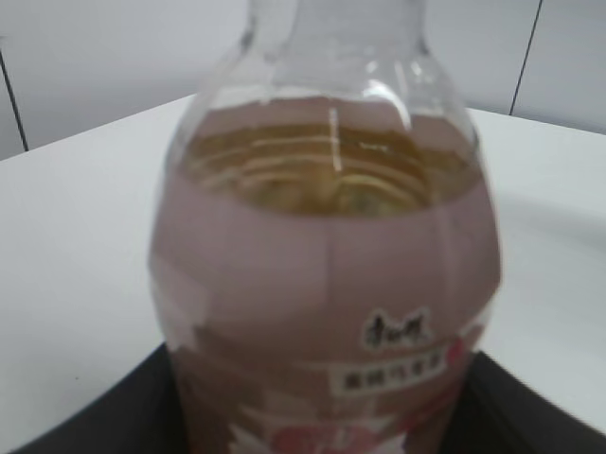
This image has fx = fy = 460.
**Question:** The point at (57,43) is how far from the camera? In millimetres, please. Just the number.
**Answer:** 423

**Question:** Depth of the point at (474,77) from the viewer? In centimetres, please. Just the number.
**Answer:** 53.9

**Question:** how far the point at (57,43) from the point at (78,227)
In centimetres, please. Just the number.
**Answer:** 25.4

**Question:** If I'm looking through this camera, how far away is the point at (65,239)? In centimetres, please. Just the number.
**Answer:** 24.5

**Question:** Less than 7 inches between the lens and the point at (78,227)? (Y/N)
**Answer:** N

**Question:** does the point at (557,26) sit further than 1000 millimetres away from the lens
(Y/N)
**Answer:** N

